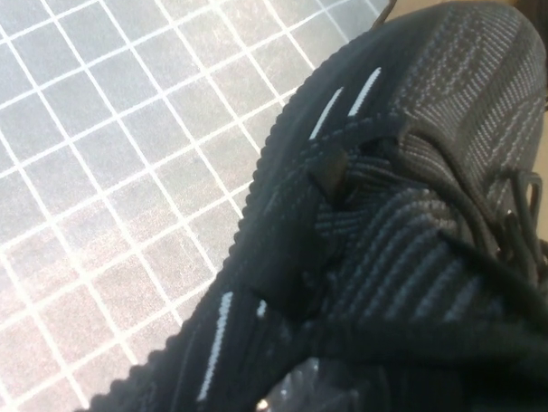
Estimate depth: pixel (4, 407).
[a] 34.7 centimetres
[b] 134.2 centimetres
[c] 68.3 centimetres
a
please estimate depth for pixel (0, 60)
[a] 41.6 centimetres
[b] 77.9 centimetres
a
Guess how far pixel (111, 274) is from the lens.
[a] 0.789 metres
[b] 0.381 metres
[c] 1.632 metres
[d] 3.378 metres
b
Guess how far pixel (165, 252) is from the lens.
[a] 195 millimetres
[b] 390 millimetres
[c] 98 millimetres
b
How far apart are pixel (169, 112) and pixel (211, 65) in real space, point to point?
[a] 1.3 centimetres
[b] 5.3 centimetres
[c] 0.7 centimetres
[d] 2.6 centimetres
b
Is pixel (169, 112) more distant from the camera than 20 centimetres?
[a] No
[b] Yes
b
